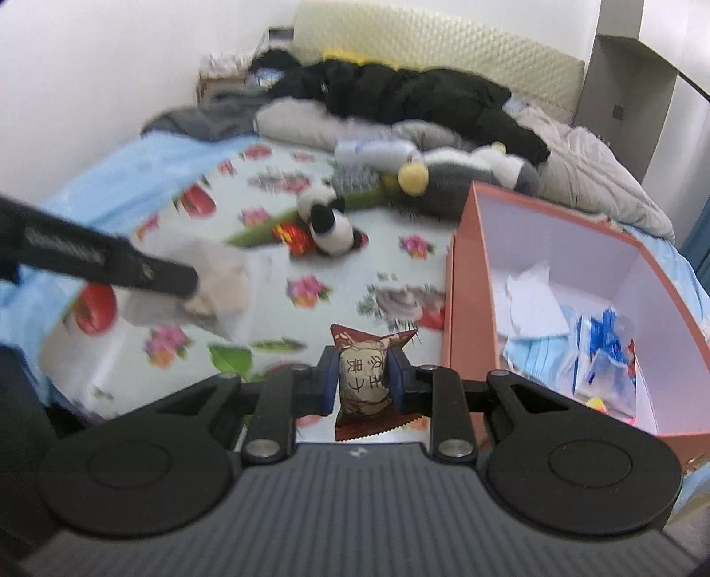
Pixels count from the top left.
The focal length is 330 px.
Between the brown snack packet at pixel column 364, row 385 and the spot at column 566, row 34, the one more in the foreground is the brown snack packet at pixel column 364, row 385.
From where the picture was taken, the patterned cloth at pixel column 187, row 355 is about 287 mm away.
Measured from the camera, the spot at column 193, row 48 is 1347 mm away.
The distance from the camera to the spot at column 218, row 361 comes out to 289 mm.
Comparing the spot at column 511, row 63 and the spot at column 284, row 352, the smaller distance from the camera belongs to the spot at column 284, row 352.
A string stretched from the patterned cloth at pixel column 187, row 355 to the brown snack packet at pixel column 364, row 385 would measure 240 mm.
